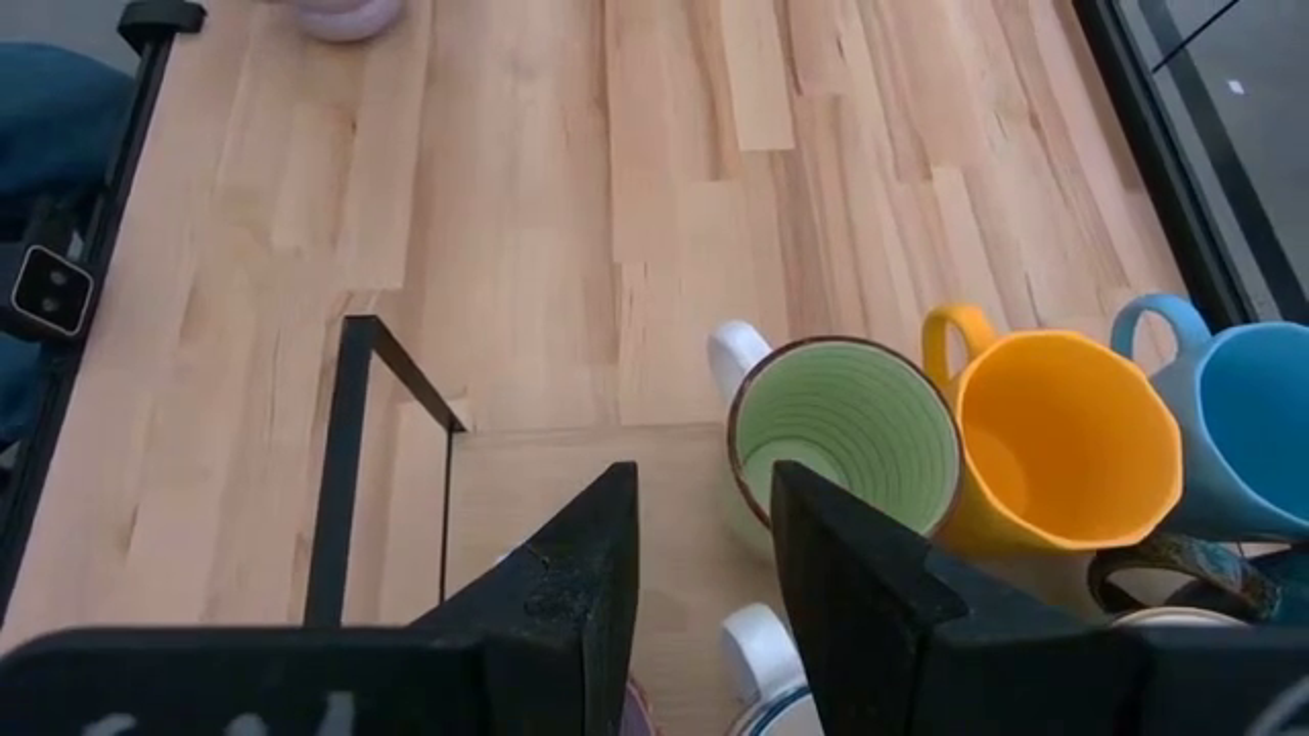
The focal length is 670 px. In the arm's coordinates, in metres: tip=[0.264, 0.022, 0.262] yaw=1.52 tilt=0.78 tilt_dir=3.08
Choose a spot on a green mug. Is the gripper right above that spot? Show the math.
Green mug: at (843, 438)
Where the gripper would land: (663, 607)
Offset right in the image ≈ 0.083 m
Offset up in the image ≈ 0.073 m
Image right, in the arm's axes = (cos(yaw), sin(yaw)) = (cos(1.52), sin(1.52)) = (0.051, 0.999)
Image up, in the arm's axes = (-sin(yaw), cos(yaw)) = (-0.999, 0.051)
Move = offset right × image right + offset up × image up = 0.083 × (0.051, 0.999) + 0.073 × (-0.999, 0.051) = (-0.069, 0.087) m
Goal = tip + move = (0.264, 0.022) + (-0.069, 0.087) = (0.195, 0.109) m
Length of the move = √((-0.069)² + 0.087²) = 0.111 m
Lined up (within 0.02 m)? 0.111 ≥ 0.02, so no
